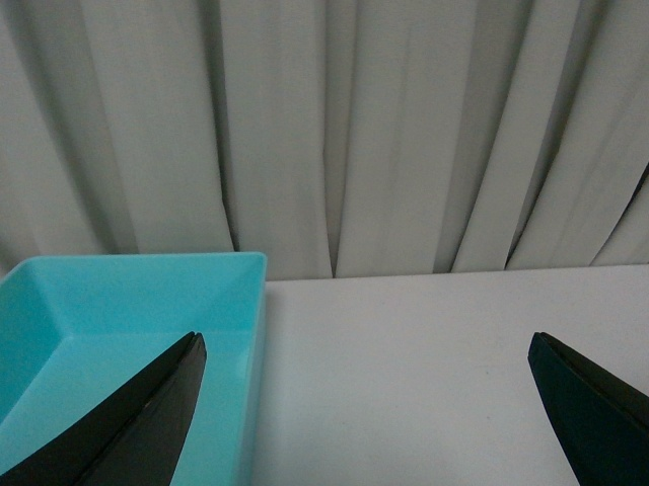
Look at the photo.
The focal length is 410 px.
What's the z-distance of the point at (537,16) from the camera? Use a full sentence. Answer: The distance between the lens and the point at (537,16) is 38.2 cm.
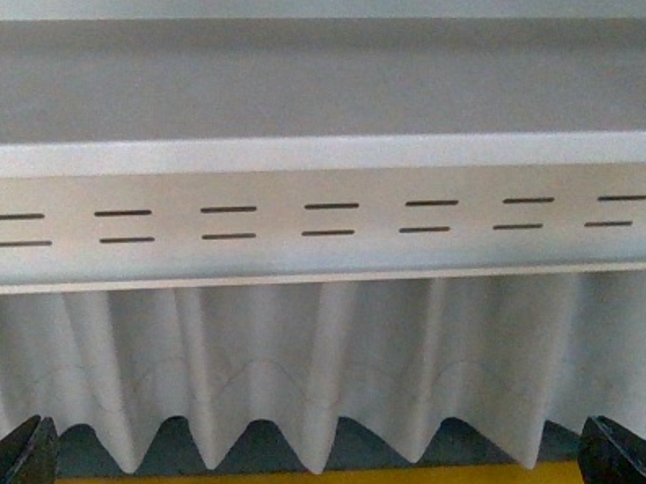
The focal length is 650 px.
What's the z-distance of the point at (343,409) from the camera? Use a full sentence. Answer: The distance between the lens and the point at (343,409) is 83.9 cm.
